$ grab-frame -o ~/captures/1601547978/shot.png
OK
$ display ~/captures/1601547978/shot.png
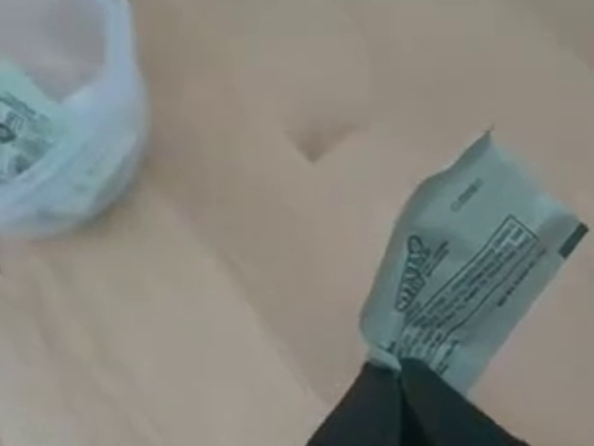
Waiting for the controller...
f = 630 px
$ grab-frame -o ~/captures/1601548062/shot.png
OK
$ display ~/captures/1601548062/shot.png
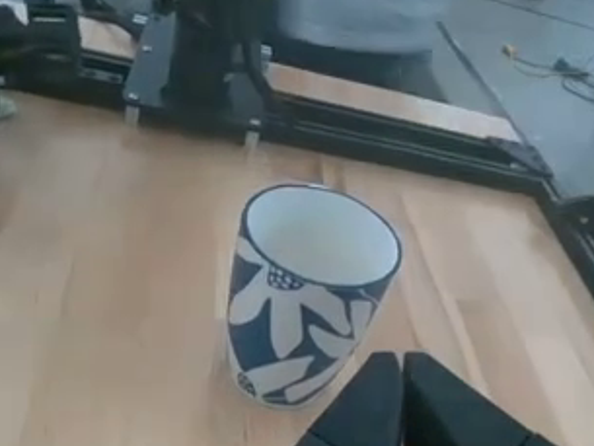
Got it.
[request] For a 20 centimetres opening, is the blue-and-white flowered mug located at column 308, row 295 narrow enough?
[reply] Yes.
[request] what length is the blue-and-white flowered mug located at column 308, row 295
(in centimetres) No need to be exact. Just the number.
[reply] 13
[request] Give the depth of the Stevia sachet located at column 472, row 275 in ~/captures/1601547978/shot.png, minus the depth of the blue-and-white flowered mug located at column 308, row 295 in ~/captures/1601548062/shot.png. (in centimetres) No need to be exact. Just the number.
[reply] -19
